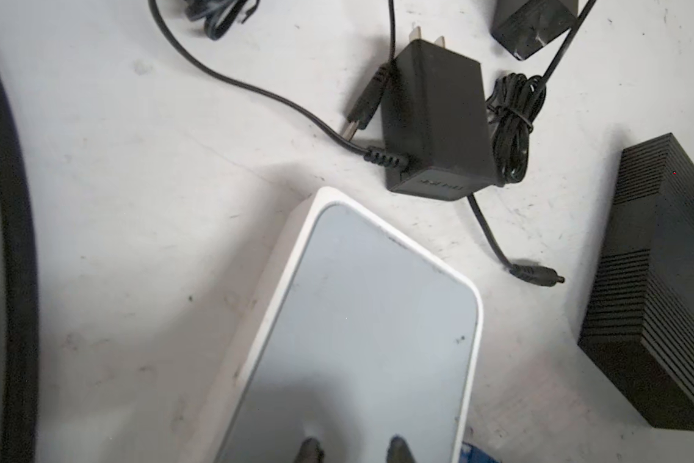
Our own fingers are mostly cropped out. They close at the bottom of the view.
The black ribbed box at 652,313 sits on which side of the fingers, left or right?
I'm going with right.

The adapter at 433,101 sits on which side of the fingers, left or right?
I'm going with right.

How far past the fingertips, in the pointing direction, is the black ribbed box at 652,313?
Approximately 8.5cm.

How much more forward travel do the fingers need to be level with the adapter at 433,101?
8.7cm forward.

